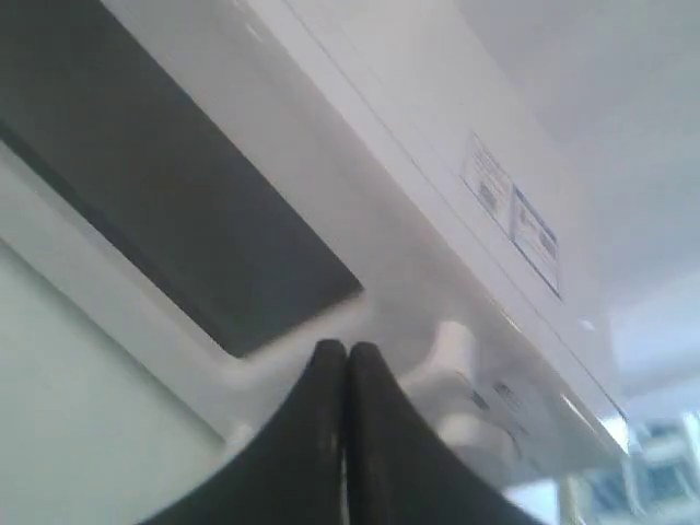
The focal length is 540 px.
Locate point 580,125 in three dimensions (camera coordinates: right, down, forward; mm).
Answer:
(274, -135, 643)

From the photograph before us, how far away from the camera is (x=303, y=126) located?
235 millimetres

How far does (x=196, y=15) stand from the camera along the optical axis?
0.221m

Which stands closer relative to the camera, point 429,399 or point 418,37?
point 429,399

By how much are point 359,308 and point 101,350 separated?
0.215 meters

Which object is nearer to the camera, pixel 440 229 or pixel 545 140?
pixel 440 229

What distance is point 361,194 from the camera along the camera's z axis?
0.804ft

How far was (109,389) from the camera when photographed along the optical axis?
0.382 m

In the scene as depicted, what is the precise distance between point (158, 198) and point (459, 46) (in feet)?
0.890

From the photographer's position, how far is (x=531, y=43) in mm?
610

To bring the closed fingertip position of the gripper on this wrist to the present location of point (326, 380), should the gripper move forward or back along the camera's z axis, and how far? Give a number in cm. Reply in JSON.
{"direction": "back", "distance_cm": 2.4}

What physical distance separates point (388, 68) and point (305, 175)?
9.0 cm

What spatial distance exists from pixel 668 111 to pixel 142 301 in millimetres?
581

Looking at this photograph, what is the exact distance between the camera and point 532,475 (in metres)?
0.313

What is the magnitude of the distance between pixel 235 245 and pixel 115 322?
11.8 centimetres

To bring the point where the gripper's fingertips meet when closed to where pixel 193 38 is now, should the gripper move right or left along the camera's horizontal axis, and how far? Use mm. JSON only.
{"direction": "left", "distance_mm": 65}

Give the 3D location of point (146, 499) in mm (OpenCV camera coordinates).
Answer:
(-135, 173, 363)

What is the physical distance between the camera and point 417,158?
10.41 inches

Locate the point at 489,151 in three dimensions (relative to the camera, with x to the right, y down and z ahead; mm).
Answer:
(91, -57, 348)

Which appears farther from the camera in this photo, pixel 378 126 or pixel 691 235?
pixel 691 235

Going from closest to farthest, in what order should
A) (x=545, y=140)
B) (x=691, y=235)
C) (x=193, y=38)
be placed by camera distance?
(x=193, y=38)
(x=545, y=140)
(x=691, y=235)

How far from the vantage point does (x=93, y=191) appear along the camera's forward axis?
1.015ft

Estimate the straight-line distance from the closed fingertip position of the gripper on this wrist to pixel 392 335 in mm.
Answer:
166

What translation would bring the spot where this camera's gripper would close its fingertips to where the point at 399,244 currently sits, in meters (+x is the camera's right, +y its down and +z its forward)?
(0.025, -0.029, 0.133)

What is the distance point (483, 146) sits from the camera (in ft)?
1.133

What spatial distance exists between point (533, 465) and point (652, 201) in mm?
481

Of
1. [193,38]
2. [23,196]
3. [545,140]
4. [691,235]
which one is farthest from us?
[691,235]
